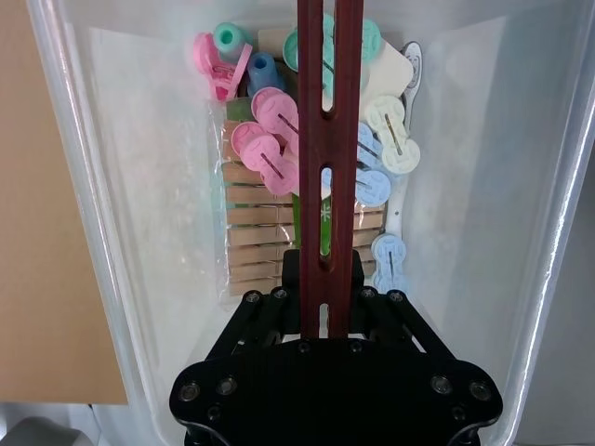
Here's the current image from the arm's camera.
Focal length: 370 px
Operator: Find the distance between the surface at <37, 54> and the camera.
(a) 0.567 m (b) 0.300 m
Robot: (b) 0.300 m
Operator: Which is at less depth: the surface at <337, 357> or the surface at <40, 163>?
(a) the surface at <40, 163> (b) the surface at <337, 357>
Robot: (b) the surface at <337, 357>
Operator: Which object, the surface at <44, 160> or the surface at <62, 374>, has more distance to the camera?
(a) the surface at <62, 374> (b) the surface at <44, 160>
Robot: (a) the surface at <62, 374>
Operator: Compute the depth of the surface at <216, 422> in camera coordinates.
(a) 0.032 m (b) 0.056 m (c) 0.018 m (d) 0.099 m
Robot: (d) 0.099 m
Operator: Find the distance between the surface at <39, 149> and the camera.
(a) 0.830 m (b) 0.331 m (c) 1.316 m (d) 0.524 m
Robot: (b) 0.331 m
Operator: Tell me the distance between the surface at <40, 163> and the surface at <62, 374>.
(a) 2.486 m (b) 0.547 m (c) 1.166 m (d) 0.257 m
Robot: (d) 0.257 m
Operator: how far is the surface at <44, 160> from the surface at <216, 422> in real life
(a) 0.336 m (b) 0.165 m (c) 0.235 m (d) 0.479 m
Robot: (a) 0.336 m
